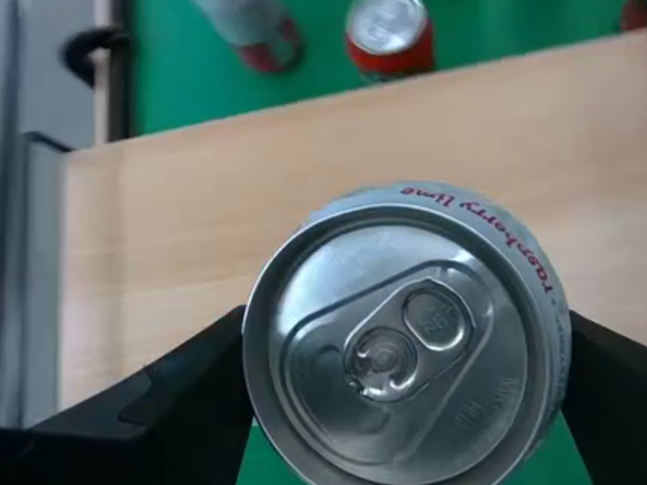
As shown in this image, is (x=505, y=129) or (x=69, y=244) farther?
(x=69, y=244)

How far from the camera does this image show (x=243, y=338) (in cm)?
9.0

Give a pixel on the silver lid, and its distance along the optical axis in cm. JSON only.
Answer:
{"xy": [406, 343], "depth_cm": 8.3}

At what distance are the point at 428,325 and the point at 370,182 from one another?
0.711ft

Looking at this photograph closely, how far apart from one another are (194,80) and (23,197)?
0.239m

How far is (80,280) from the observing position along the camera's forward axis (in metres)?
0.337

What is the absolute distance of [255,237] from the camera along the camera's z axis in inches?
12.10

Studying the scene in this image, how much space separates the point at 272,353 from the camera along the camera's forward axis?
0.090m

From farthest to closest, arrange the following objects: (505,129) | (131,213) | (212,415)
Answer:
(131,213), (505,129), (212,415)

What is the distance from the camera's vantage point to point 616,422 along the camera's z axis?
2.99 inches

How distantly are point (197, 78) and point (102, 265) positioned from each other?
0.262 metres

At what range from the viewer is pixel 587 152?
260 mm

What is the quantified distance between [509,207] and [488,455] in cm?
20.9

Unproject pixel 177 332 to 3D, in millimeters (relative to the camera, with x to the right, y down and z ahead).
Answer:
(-90, 56, 310)

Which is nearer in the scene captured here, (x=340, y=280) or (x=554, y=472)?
(x=340, y=280)

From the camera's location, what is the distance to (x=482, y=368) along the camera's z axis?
3.18 inches

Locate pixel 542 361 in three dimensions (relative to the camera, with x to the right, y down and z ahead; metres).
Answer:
(0.036, 0.020, 0.078)

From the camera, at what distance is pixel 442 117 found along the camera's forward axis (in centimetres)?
28.8
